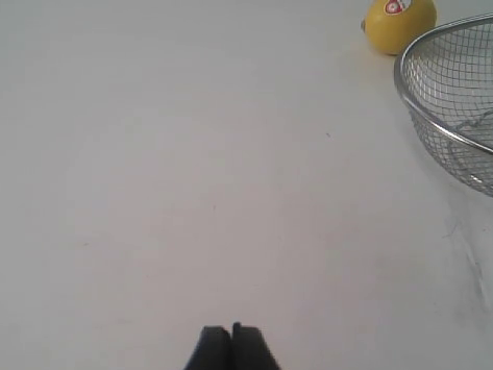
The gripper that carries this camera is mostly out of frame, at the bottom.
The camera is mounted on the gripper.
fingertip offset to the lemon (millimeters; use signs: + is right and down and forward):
(148, -80, 390)
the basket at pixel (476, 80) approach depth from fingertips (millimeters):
308
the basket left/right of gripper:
right
